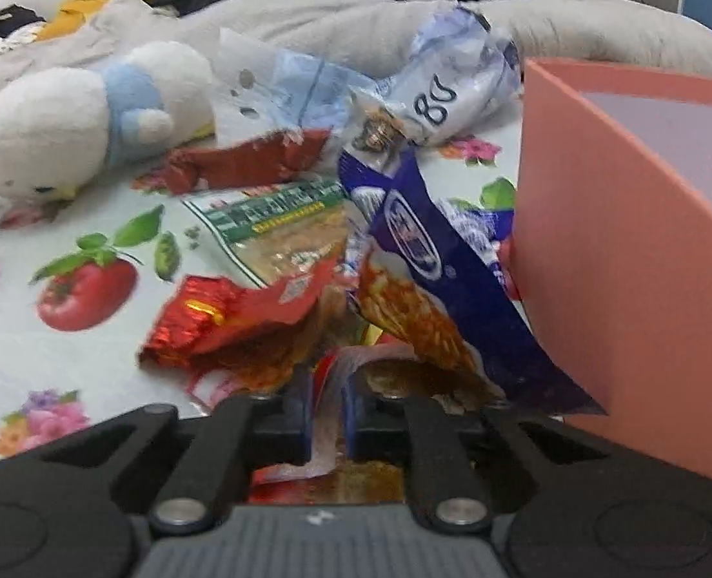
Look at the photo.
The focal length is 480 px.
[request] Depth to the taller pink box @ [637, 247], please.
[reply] 121 mm.
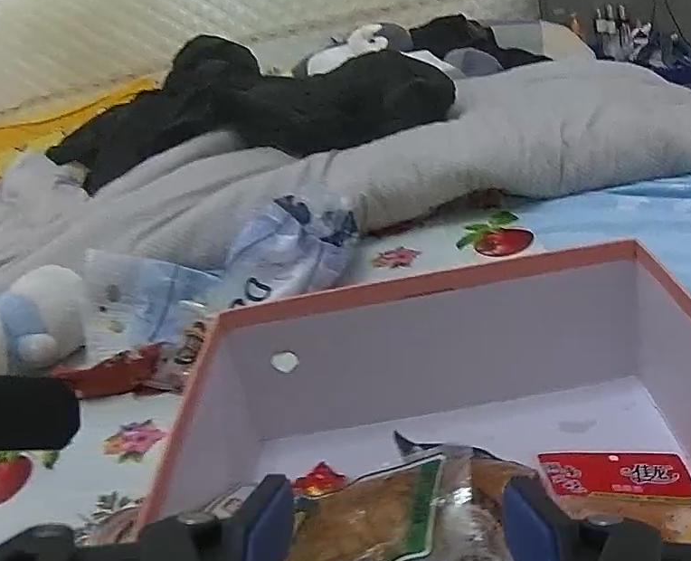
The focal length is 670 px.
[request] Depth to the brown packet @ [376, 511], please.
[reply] 349 mm.
